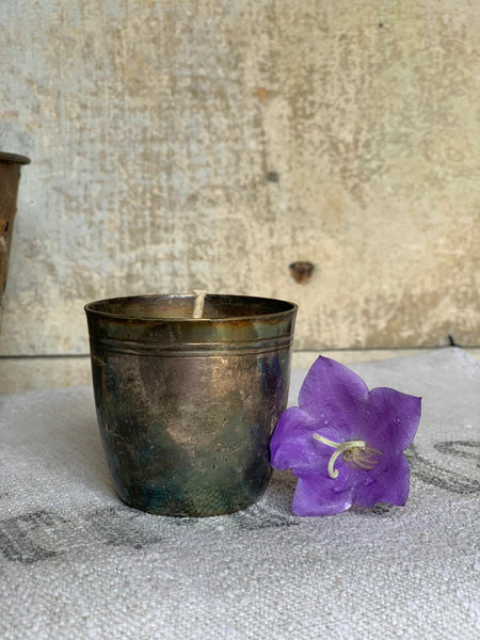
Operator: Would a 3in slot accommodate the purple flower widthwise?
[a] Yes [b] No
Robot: a
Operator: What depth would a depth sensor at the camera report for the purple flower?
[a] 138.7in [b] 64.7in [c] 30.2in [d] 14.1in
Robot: d
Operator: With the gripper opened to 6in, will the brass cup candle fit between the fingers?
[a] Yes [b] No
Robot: a
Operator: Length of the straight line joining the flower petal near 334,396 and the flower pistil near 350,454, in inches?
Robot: 0.8in.
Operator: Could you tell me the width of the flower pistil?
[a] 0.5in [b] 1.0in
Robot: a
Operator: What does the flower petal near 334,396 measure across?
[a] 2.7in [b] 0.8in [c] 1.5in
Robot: b
